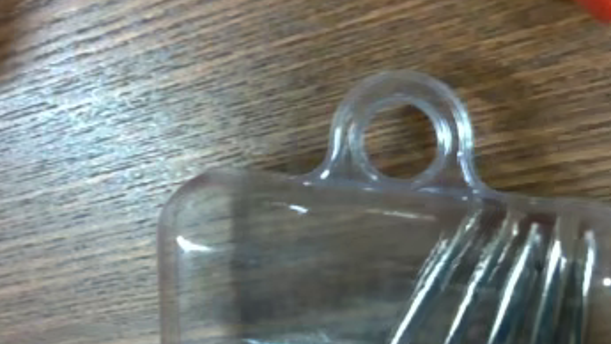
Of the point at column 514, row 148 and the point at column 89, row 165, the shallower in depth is the point at column 514, row 148.
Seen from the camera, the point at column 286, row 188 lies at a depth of 9.5 centimetres.
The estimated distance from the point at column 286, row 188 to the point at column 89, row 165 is 4.2 centimetres.
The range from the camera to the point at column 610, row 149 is 8.4 centimetres.
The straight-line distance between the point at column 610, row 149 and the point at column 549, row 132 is 1.0 centimetres.
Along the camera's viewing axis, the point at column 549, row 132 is 8.6 centimetres out.
